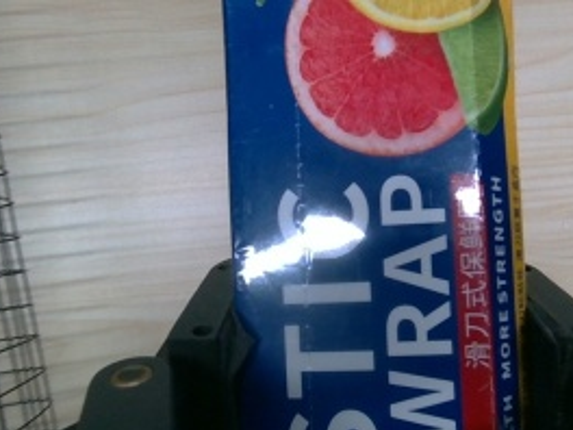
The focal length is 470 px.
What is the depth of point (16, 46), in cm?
21.6
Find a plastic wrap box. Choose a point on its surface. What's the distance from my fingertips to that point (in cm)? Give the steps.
Where the fingertips would meet: at (363, 292), depth ≈ 11.4 cm
Plastic wrap box: at (367, 270), depth ≈ 7.8 cm
Ahead = object depth - fingertip depth = 7.8 - 11.4 = -3.6 cm
Right of the fingertips ≈ -0.2 cm
Down from the fingertips ≈ -0.6 cm
Distance = √(ahead² + right² + down²) = √((-3.6)² + (-0.2)² + (-0.6)²) = 3.7 cm
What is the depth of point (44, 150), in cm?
22.0
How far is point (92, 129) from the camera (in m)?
0.222
